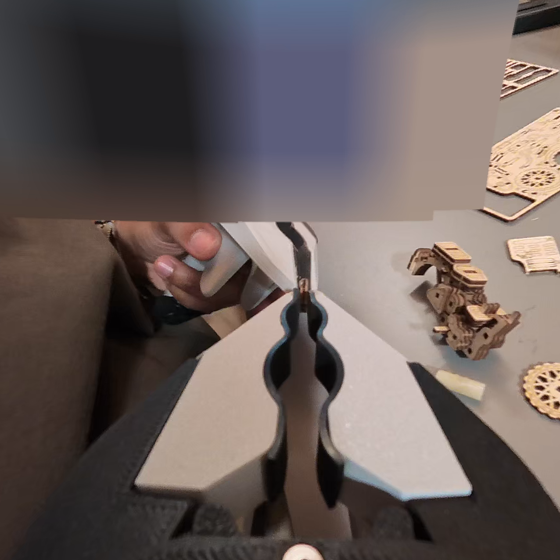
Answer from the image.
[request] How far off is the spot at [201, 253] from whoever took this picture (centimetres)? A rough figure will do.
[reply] about 19 centimetres
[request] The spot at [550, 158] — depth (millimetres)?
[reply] about 309 millimetres
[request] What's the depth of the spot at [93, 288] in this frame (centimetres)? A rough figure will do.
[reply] about 20 centimetres
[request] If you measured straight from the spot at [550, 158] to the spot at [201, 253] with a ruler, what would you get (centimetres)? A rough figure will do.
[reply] about 31 centimetres
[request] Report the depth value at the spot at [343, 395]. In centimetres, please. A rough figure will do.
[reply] about 8 centimetres
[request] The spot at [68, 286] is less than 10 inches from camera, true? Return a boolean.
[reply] true
